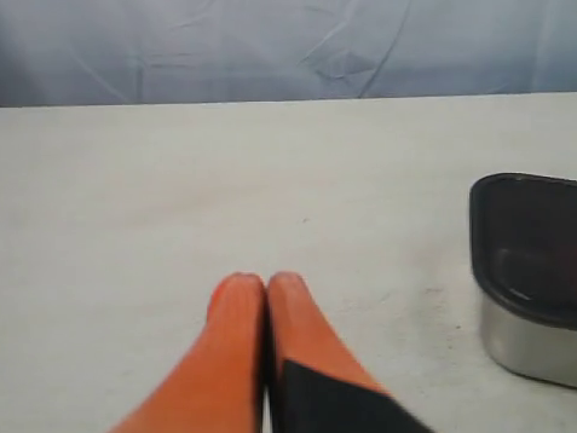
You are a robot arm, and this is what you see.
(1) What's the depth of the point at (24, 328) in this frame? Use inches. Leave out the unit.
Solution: 16.1
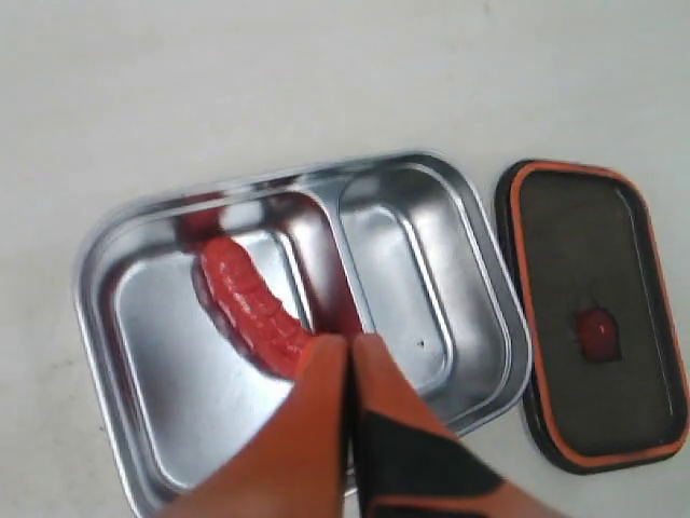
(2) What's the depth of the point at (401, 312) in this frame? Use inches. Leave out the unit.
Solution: 13.6
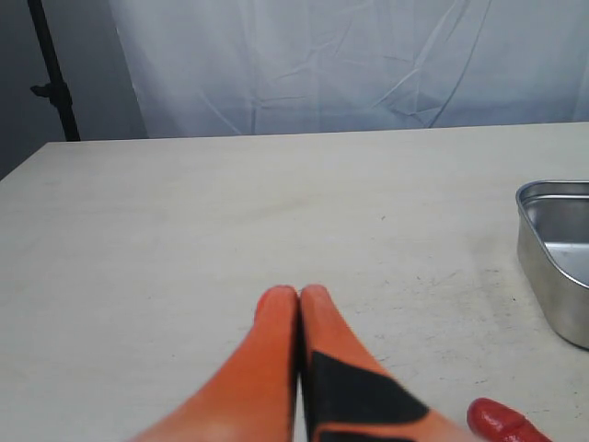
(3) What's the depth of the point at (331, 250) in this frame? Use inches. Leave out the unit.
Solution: 17.4
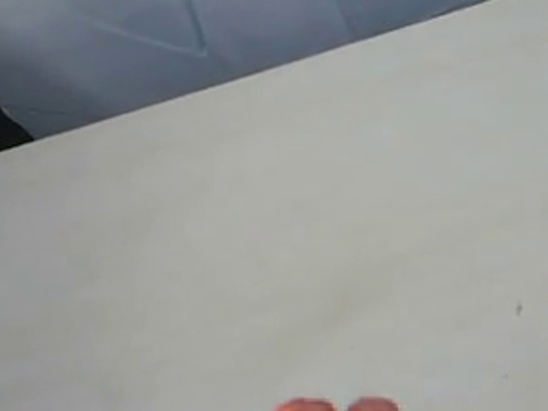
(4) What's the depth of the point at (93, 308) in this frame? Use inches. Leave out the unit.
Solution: 23.4
